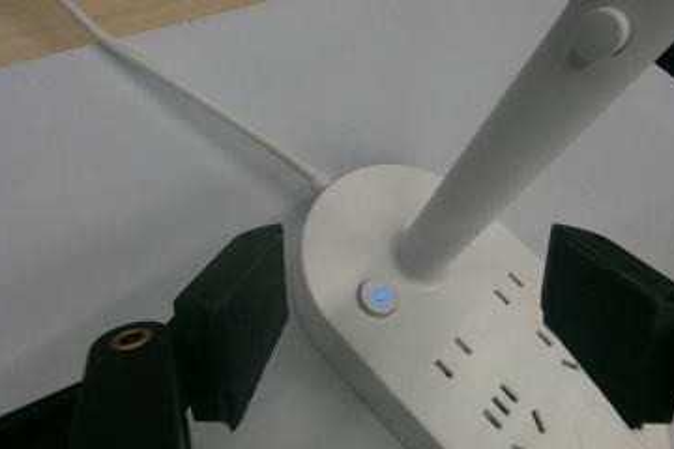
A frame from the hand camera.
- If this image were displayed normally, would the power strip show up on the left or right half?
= right
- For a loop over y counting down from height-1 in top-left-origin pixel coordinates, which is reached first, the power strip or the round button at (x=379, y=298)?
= the power strip
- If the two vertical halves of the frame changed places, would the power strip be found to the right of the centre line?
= no
